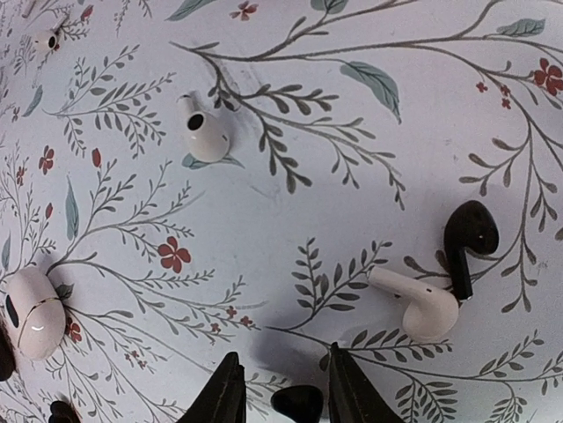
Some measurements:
[request] Can you confirm whether the white earbud at (206,136) is to the right of the gripper? Answer yes or no.
[reply] No
[request] Locate the black earbud at (471,229) first; is the white earbud at (206,136) on its left or right side in the image?
[reply] Left
[request] which way does the white earbud at (206,136) move in the image to get to the black earbud at (471,229), up or down?
[reply] Down
